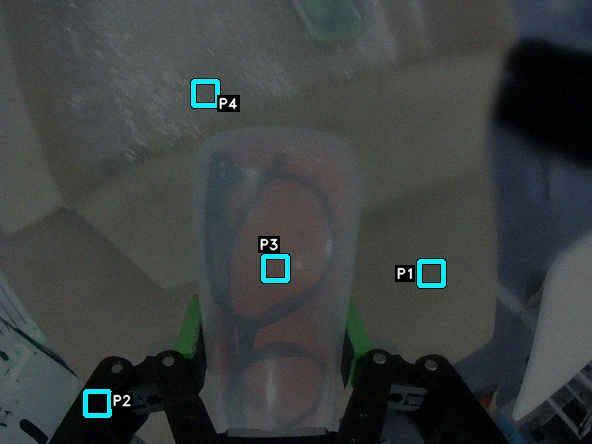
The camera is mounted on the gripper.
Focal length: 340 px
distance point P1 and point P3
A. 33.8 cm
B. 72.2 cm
A. 33.8 cm

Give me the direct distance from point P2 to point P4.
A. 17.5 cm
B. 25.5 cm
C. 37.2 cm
B. 25.5 cm

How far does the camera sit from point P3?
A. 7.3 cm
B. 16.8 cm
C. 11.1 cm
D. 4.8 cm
C. 11.1 cm

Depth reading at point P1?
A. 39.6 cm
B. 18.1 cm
A. 39.6 cm

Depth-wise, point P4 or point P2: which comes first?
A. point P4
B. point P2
B. point P2

